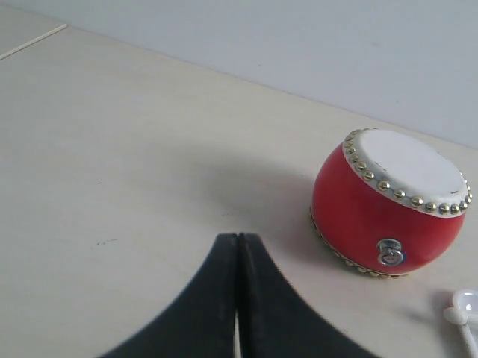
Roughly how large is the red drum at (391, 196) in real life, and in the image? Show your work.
True span ≈ 13.7 cm
Edge pixels: (345, 259), (429, 147)
Apparent span = √((429 − 345)² + (259 − 147)²) = 140 px
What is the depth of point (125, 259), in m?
0.300
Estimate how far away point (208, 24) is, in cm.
59.9
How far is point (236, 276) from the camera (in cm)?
9.3
